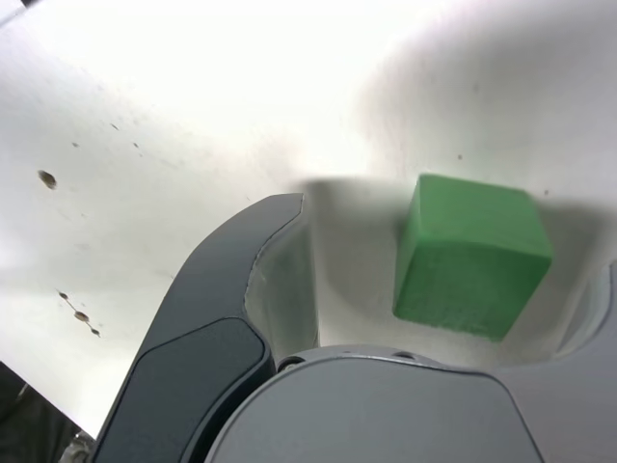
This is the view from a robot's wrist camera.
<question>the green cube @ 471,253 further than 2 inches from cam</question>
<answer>Yes.</answer>
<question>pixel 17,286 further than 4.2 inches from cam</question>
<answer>Yes.</answer>
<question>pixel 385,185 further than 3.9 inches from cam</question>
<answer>Yes.</answer>
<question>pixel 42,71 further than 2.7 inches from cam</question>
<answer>Yes.</answer>
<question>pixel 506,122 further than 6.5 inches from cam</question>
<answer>No.</answer>
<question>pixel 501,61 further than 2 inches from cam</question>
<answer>Yes.</answer>
